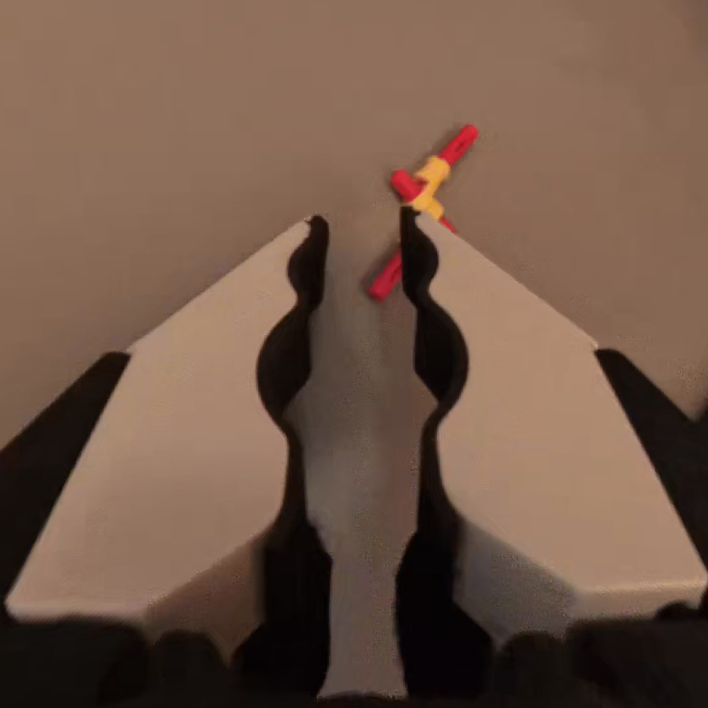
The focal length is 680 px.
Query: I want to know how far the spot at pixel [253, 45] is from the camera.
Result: about 15.3 cm
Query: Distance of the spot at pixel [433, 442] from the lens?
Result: about 8.3 cm
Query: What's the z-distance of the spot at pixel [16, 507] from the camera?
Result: about 7.6 cm
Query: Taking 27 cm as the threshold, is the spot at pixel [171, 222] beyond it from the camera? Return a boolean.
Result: false
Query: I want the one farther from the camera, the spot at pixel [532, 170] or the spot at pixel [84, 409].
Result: the spot at pixel [532, 170]
